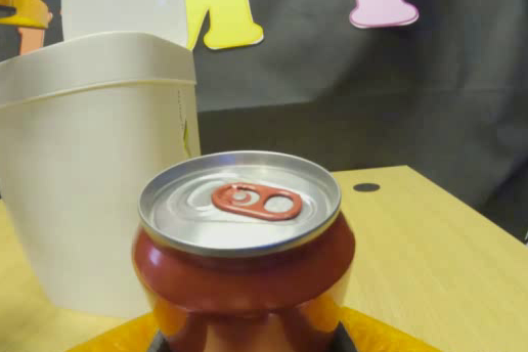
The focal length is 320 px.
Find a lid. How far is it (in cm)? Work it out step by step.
Location: (235, 203)
Endpoints: (139, 204), (340, 204)
Span in pixels = 340 − 139 = 201 px
True span ≈ 5.6 cm
Distance = focal length × true span / span in pixels = 320 × 5.6 / 201 = 8.9 cm
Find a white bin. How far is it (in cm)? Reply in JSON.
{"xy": [90, 100], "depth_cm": 22.6}
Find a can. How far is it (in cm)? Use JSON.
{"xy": [245, 244], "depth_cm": 7.1}
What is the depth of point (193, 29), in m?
0.723
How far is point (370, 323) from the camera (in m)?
0.112
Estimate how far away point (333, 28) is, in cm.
65.3
